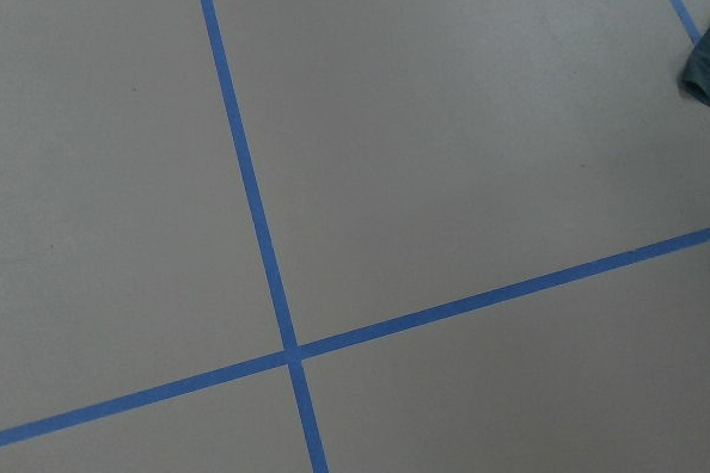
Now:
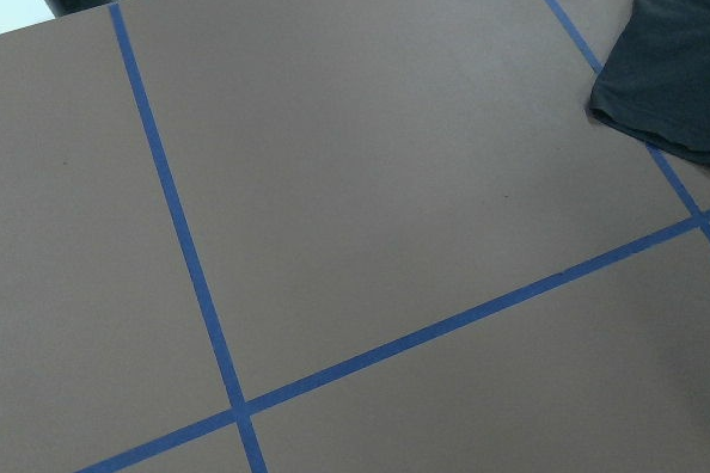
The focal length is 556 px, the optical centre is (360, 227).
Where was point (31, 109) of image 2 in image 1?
[103, 30]
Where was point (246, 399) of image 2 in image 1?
[299, 343]
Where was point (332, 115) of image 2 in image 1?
[408, 63]
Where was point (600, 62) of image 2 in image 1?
[699, 31]
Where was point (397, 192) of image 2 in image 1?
[468, 151]
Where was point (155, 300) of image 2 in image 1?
[216, 236]
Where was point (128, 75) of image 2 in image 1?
[201, 3]
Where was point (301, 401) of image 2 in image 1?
[353, 352]
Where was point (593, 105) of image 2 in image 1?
[686, 77]
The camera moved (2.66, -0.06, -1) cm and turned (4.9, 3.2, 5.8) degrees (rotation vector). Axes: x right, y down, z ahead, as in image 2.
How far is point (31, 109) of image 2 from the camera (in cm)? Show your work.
Same point in image 1: (103, 30)
Lens distortion: small
Without the rotation = (103, 30) rotated by (-4.9, -3.2, -5.8) degrees = (55, 106)
Parallax in x = 55 - 31 = 24 px
Pixels from centre = 55 - 360 = -305 px
Depth = (focal length * move right - pixels from centre * move ahead) / parallax = (556 * 2.66 - (-305) * (-1)) / 24 = (1478.96 - 305) / 24 = 1173.96 / 24 = 48.9 cm
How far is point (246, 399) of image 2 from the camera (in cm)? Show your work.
Same point in image 1: (299, 343)
Lens distortion: small
Without the rotation = (299, 343) rotated by (-4.9, -3.2, -5.8) degrees = (281, 402)
Parallax in x = 281 - 246 = 35 px
Pixels from centre = 281 - 360 = -79 px
Depth = (focal length * move right - pixels from centre * move ahead) / parallax = (556 * 2.66 - (-79) * (-1)) / 35 = (1478.96 - 79) / 35 = 1399.96 / 35 = 40.0 cm
